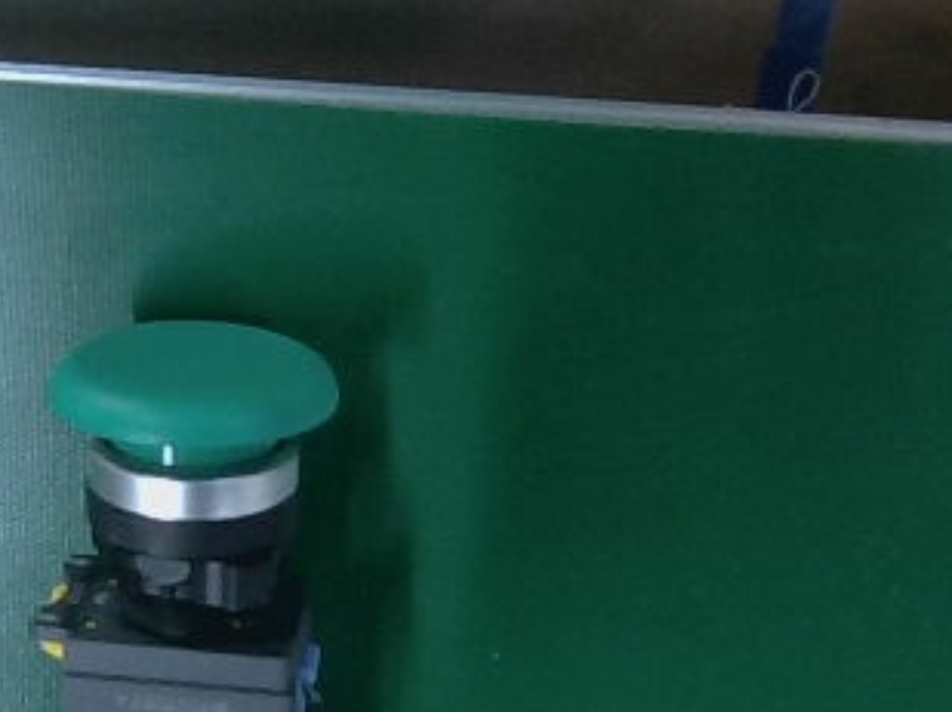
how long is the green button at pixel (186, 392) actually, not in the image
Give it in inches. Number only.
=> 1.5
